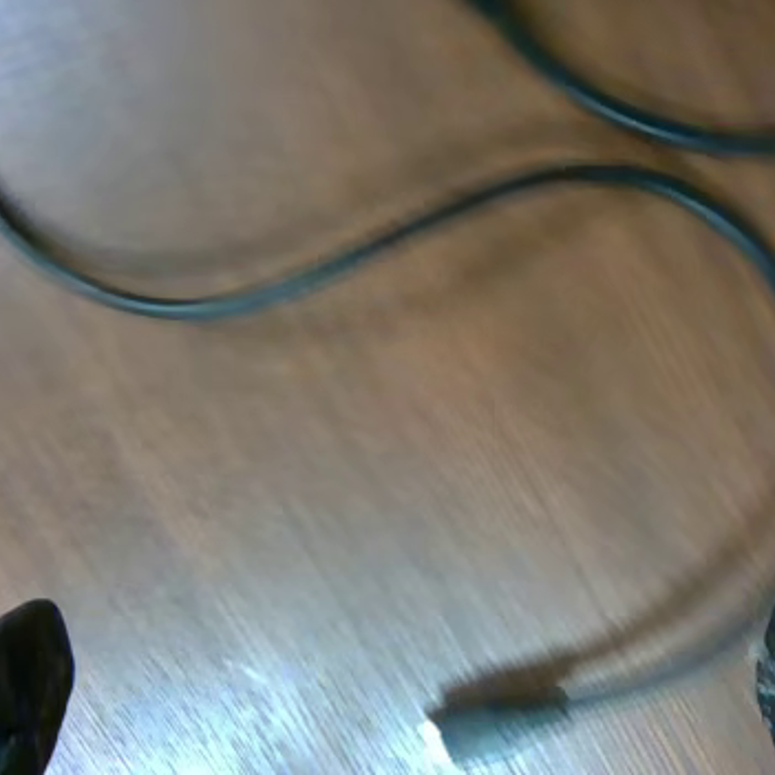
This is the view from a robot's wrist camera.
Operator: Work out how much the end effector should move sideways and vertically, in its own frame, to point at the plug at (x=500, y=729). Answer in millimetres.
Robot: 25 millimetres right and 118 millimetres down.
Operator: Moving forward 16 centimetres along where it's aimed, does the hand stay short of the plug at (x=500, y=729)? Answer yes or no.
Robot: No.
